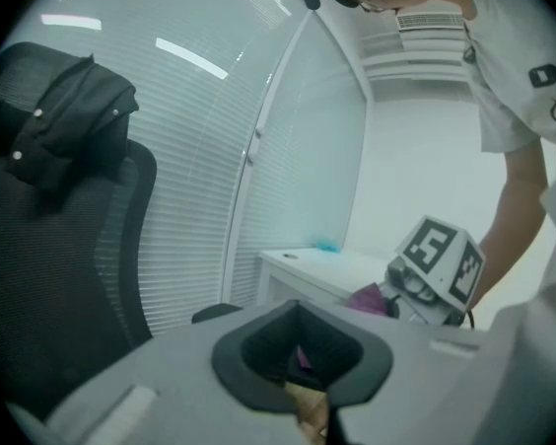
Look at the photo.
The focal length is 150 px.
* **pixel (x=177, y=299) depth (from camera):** 42.7 centimeters
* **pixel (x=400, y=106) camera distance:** 114.4 centimeters
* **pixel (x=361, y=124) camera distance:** 120.0 centimeters
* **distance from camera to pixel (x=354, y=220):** 129.2 centimeters
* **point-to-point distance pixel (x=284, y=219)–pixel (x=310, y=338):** 64.2 centimeters
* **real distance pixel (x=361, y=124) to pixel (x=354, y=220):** 97.1 centimeters
